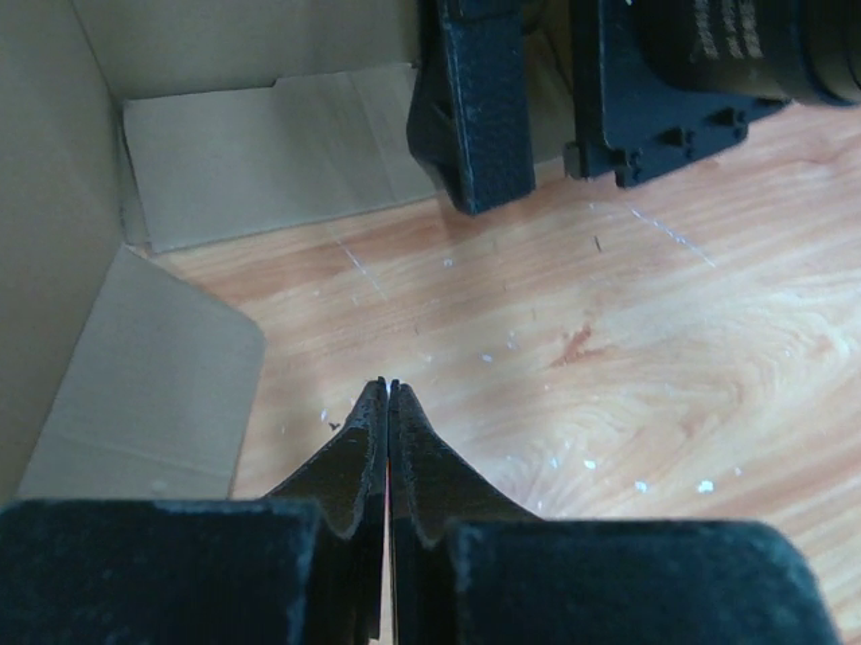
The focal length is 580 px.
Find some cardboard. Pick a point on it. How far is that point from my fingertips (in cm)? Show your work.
Where the fingertips would meet: at (388, 396), depth ≈ 14.9 cm
Cardboard: at (143, 429), depth ≈ 19.7 cm
Ahead = object depth - fingertip depth = 19.7 - 14.9 = 4.8 cm
Right of the fingertips ≈ -8.4 cm
Down from the fingertips ≈ 1.7 cm
Total distance = √(ahead² + right² + down²) = √(4.8² + (-8.4)² + 1.7²) = 9.8 cm
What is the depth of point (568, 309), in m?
0.231
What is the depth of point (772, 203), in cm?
25.9
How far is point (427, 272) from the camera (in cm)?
22.7
